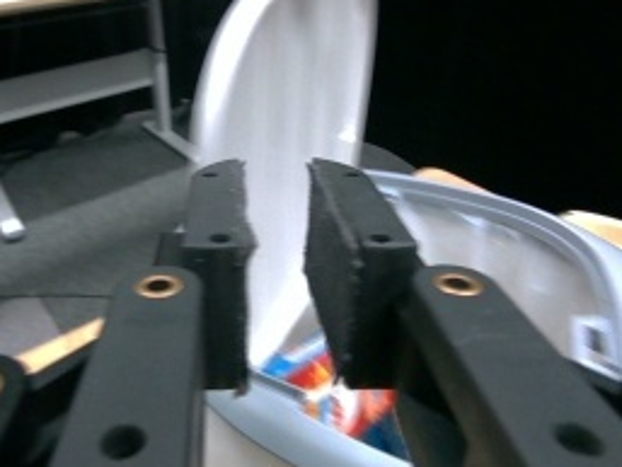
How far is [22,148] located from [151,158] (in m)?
0.534

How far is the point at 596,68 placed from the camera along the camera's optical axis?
47.92 inches

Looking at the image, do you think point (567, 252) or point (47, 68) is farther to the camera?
point (47, 68)

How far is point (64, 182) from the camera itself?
6.229 feet

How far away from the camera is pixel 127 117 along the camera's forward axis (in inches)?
92.98

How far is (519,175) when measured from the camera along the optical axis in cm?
144.5

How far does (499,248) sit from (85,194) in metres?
1.819

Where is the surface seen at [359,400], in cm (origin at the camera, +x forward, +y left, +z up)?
(29.7, -2.5, -9.2)

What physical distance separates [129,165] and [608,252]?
6.550 ft

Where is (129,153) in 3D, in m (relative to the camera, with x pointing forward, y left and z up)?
(2.120, 0.763, 0.335)

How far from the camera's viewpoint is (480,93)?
4.843 feet

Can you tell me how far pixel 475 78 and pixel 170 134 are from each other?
1.273 meters

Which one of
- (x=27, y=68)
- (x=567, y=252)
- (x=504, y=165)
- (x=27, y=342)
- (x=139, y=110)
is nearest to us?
(x=567, y=252)

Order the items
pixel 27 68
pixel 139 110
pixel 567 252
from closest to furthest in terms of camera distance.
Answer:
pixel 567 252, pixel 27 68, pixel 139 110

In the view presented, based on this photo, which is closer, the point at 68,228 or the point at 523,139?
the point at 523,139

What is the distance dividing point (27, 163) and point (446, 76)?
1.599 meters

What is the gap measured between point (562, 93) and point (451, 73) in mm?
333

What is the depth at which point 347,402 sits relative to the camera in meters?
0.291

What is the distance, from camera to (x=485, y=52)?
143.6cm

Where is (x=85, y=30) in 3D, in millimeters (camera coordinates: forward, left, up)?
(1934, 879, 796)

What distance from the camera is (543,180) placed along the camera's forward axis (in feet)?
4.568

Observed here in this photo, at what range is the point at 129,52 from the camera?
207.6 centimetres

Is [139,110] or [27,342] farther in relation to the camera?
[139,110]
